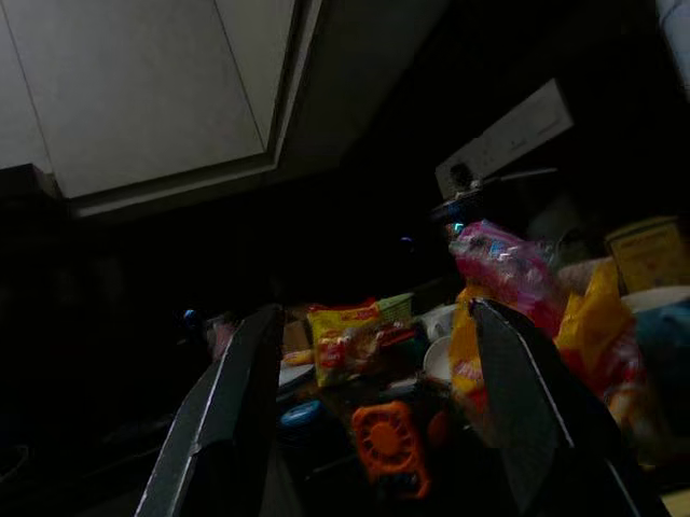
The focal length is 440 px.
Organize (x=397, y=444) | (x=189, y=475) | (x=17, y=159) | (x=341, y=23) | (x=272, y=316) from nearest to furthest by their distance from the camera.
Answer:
1. (x=189, y=475)
2. (x=272, y=316)
3. (x=397, y=444)
4. (x=341, y=23)
5. (x=17, y=159)

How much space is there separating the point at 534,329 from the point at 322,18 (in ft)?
1.969

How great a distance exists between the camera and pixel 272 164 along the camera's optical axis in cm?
107.2

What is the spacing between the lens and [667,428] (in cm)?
25.3

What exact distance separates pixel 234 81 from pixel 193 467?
106.4cm

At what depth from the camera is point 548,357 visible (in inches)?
3.24

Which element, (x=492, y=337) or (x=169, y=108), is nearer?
(x=492, y=337)

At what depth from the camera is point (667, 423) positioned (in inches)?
9.97

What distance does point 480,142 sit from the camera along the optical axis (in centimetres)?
91.1

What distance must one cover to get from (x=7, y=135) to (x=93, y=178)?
17.4 cm

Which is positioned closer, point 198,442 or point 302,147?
point 198,442

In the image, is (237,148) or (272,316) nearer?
(272,316)

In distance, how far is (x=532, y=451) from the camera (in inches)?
2.96

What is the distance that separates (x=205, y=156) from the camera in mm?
989

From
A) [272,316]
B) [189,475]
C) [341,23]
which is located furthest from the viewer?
[341,23]

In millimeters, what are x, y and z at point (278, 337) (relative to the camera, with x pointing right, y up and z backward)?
(-16, -20, -102)

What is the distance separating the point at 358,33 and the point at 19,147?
2.386 ft

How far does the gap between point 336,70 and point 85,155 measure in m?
0.576

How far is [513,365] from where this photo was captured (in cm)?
8.8

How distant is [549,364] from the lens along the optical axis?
0.080 m

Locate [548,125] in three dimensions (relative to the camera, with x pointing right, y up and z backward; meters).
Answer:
(0.335, 0.206, -0.715)

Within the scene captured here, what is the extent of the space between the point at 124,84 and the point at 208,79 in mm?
177

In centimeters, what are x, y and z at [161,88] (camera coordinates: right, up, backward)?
(-40.7, 35.8, -96.0)
